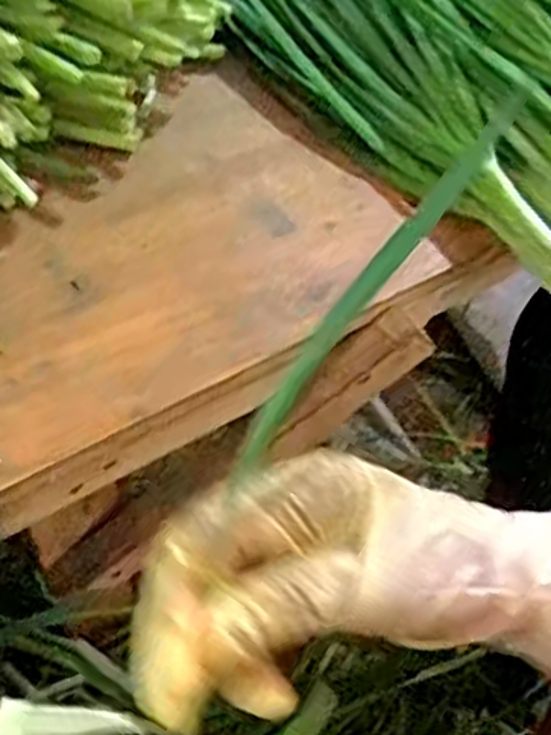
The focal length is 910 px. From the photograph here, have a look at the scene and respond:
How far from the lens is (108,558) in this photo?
44.5 centimetres

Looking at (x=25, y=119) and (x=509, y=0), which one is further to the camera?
(x=509, y=0)

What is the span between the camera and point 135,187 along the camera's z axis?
429 mm

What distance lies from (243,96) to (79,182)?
10.4cm

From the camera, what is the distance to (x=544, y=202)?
42.0cm

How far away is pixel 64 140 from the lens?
0.439 meters

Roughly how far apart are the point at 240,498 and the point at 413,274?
8.26 inches

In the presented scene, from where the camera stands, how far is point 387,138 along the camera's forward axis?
44.2cm

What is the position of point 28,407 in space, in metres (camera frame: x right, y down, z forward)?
(-0.097, 0.016, 0.352)

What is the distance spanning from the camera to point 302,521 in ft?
0.834

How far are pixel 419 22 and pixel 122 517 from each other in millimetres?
272

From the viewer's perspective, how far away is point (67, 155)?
16.99 inches

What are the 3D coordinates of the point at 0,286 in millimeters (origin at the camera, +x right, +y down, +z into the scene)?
(-117, -33, 388)

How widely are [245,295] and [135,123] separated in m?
0.109

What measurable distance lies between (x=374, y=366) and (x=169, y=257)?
103 mm

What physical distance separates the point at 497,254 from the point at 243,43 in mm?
171

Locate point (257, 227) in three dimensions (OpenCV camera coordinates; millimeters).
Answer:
(-9, -62, 423)

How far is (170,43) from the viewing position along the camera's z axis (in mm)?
421

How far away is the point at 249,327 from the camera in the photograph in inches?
15.25
